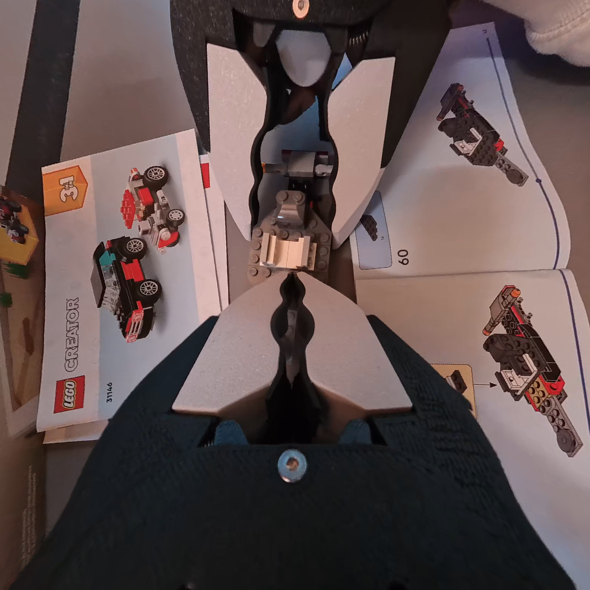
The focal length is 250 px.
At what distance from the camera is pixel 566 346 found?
0.460 feet

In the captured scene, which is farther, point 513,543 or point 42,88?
point 42,88

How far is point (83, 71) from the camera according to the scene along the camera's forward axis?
8.66 inches

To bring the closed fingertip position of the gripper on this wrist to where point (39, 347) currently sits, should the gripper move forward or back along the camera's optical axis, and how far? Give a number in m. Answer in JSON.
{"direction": "forward", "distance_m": 0.024}

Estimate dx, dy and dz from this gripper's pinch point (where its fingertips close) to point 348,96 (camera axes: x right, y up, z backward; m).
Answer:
(0.024, 0.075, 0.039)

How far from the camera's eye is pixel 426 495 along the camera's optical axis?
0.148ft

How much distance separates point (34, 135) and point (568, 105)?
41.1cm

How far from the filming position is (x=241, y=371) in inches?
2.90

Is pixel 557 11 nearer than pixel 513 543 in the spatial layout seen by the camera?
No

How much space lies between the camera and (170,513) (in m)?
0.043

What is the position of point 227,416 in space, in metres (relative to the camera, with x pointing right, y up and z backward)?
(-0.017, -0.031, -0.063)

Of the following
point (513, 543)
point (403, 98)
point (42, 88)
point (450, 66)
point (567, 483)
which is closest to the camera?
point (513, 543)

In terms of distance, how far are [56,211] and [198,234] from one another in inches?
4.61

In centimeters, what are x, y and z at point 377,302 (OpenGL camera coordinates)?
(5.1, -0.5, -15.4)

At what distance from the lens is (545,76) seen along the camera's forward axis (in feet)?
0.571

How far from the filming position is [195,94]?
0.110 meters

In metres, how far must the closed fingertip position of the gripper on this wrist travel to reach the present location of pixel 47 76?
0.302

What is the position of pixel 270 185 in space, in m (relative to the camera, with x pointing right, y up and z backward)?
(-0.018, 0.080, -0.180)

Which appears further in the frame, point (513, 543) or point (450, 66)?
point (450, 66)

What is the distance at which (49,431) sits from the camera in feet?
0.526

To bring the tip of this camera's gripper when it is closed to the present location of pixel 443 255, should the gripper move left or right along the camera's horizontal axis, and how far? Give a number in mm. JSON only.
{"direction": "right", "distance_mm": 94}

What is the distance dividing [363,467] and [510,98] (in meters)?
0.253

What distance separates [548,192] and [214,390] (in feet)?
0.723

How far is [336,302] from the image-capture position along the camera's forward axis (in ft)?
0.337

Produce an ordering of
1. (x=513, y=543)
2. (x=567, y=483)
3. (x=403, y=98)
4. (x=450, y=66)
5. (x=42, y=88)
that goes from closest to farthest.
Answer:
(x=513, y=543) < (x=403, y=98) < (x=567, y=483) < (x=450, y=66) < (x=42, y=88)

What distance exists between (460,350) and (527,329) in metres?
0.040

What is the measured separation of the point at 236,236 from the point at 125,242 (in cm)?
8.3
